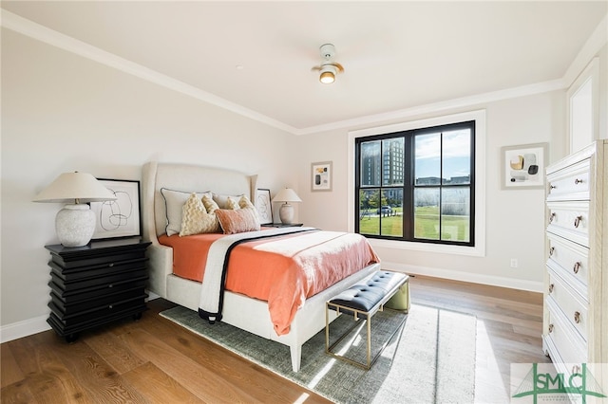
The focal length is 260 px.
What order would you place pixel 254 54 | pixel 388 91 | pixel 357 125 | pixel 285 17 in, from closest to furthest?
pixel 285 17, pixel 254 54, pixel 388 91, pixel 357 125

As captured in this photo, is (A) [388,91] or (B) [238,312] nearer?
(B) [238,312]

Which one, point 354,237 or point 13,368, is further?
point 354,237

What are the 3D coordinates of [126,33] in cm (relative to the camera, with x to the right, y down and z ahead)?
(-157, -150, 233)

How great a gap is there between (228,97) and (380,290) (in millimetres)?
3255

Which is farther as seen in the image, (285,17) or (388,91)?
(388,91)

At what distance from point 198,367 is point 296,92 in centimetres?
323

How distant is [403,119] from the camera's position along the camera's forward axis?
430cm

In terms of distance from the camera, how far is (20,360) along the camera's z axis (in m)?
1.88

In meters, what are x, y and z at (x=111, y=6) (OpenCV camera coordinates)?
(-1.46, -1.49, 1.99)

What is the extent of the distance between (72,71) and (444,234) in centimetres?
495

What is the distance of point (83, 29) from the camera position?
2.29 meters

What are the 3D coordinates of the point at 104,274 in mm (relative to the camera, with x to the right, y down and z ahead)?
(-1726, 627, 2266)

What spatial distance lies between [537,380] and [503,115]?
3.19 m

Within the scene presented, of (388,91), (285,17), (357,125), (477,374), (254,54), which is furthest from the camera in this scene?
(357,125)

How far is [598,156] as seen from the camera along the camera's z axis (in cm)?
122

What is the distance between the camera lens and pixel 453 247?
390 cm

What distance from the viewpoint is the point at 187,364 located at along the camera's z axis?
1.86 m

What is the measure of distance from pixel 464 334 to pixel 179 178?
3.42 metres

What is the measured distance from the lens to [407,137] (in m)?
4.34

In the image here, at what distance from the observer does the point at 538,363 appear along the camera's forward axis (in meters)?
1.85

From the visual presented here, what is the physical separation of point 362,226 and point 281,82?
111 inches

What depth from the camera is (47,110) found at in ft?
7.66
